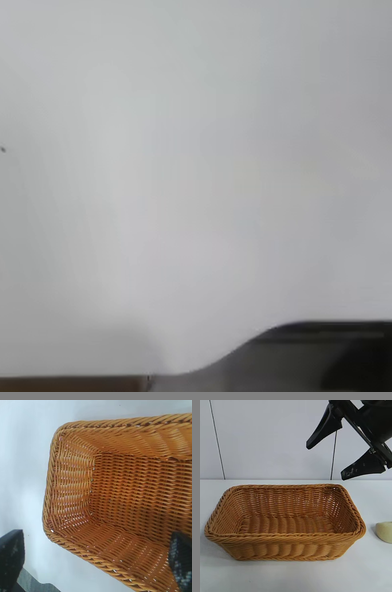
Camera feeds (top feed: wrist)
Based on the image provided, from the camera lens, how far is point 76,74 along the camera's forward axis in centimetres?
28.8

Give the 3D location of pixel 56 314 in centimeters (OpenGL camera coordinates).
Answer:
(-6.1, -5.2, -30.0)

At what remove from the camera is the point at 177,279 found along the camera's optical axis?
0.303m

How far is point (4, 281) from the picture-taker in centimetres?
29.5

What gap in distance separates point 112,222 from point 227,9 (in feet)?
0.332

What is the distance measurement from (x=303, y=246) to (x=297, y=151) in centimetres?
4.2

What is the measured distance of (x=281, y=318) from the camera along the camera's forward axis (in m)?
0.312

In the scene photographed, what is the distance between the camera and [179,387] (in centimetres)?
31.3

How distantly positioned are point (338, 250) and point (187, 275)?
0.222ft

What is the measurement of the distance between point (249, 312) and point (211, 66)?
109 mm

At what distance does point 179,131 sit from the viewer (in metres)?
0.295

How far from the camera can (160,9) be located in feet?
0.958

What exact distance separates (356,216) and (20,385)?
0.167 m

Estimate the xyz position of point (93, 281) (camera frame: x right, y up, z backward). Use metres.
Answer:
(-0.045, -0.037, -0.299)

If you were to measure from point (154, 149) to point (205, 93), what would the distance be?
1.26 inches

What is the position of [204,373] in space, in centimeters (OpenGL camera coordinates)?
(0.4, -8.1, -31.3)

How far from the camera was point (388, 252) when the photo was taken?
0.312 meters

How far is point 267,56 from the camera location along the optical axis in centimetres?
29.9
